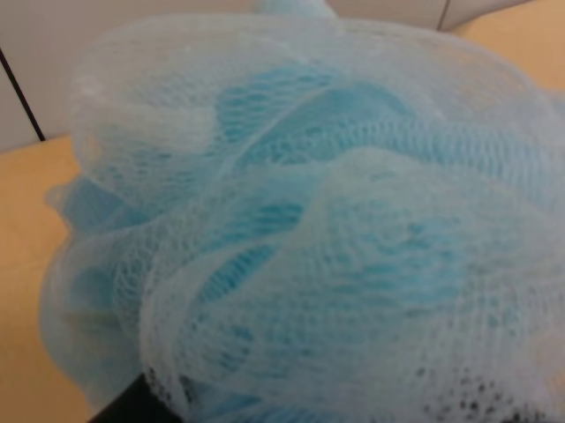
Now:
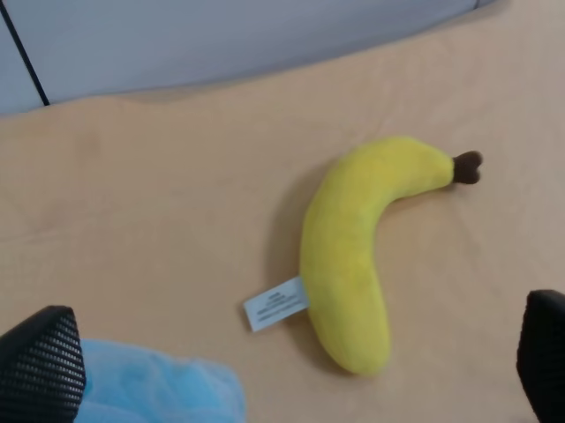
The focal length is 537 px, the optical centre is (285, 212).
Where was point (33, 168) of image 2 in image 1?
[32, 202]
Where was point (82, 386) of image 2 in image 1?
on the gripper
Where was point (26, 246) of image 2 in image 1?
[29, 273]
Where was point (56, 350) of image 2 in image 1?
on the gripper
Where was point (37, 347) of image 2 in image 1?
on the gripper
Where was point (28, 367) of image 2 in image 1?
on the gripper
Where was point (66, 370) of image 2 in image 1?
on the gripper
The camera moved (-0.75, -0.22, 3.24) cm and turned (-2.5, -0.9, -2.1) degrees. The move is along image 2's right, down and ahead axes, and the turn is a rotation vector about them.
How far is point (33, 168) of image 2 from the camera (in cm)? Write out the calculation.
In image 1: (32, 202)
Lens distortion: small
Without the rotation = (32, 202) rotated by (2.5, 0.9, 2.1) degrees = (43, 170)
Disparity in x = 43 - 33 = 10 px
Pixels from centre = 43 - 285 = -242 px
Depth = (focal length · move right - pixels from centre · move ahead) / disparity = (537 · (-0.75) - (-242) · 3.24) / 10 = (-402.75 - (-784.08)) / 10 = 381.33 / 10 = 38.1 cm
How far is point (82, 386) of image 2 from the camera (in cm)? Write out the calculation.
In image 1: it moves with the camera, so can't triangulate
Depth by eye ≈ 12.0 cm
